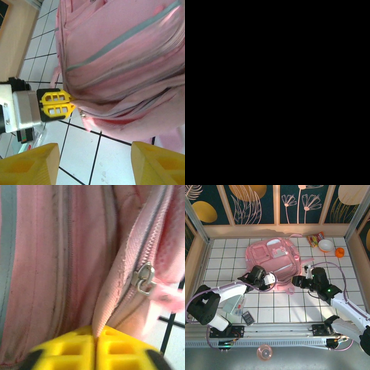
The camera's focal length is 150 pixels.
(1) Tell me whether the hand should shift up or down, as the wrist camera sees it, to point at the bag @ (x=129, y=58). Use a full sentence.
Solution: Per the wrist feed, pointing the jaws at the bag @ (x=129, y=58) needs a move up.
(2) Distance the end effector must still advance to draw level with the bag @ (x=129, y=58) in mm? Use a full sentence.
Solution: The bag @ (x=129, y=58) lies ahead of the gripper tips, along the gripper axis, by 150 millimetres.
